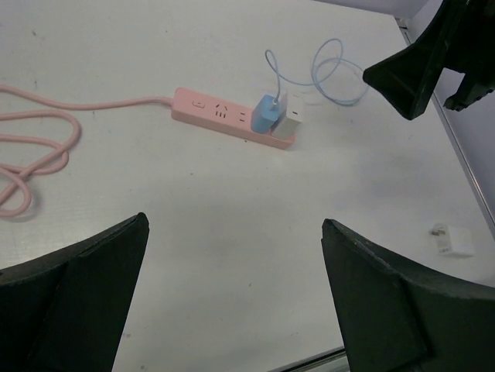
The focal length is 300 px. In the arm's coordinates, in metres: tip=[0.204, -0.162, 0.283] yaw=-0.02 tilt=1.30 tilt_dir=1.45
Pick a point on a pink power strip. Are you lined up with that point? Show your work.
Pink power strip: at (193, 108)
Going straight down, the gripper lands at: (166, 280)
Error right in the image ≈ 0.008 m
Error up in the image ≈ 0.247 m
Image right, in the arm's axes = (cos(yaw), sin(yaw)) = (cos(-0.02), sin(-0.02)) = (1.000, -0.020)
Image up, in the arm's axes = (-sin(yaw), cos(yaw)) = (0.020, 1.000)
Move = error right × image right + error up × image up = 0.008 × (1.000, -0.020) + 0.247 × (0.020, 1.000) = (0.013, 0.247) m
Target = tip + move = (0.204, -0.162) + (0.013, 0.247) = (0.217, 0.085) m
Distance to move = √(0.013² + 0.247²) = 0.247 m
Lined up (within 0.02 m)? 0.247 ≥ 0.02, so no
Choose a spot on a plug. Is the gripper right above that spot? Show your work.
Plug: at (291, 102)
Going straight down, the gripper lands at: (166, 280)
Error right in the image ≈ 0.142 m
Error up in the image ≈ 0.253 m
Image right, in the arm's axes = (cos(yaw), sin(yaw)) = (cos(-0.02), sin(-0.02)) = (1.000, -0.020)
Image up, in the arm's axes = (-sin(yaw), cos(yaw)) = (0.020, 1.000)
Move = error right × image right + error up × image up = 0.142 × (1.000, -0.020) + 0.253 × (0.020, 1.000) = (0.147, 0.250) m
Target = tip + move = (0.204, -0.162) + (0.147, 0.250) = (0.351, 0.088) m
Distance to move = √(0.147² + 0.250²) = 0.290 m
Lined up (within 0.02 m)? 0.290 ≥ 0.02, so no
